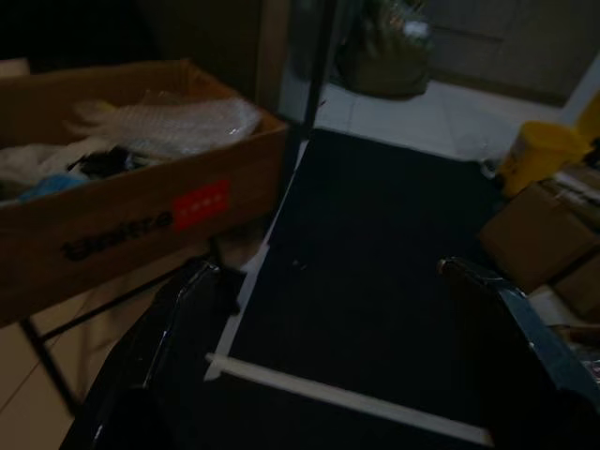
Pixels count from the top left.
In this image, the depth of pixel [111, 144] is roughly 59 centimeters.
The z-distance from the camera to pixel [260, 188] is 67 centimeters.
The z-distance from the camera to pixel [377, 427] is 83 centimeters.
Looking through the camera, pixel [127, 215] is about 50 centimeters away.
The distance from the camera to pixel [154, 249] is 57 centimeters.
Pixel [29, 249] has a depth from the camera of 44 centimeters.
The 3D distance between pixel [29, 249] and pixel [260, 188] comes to 34 centimeters.
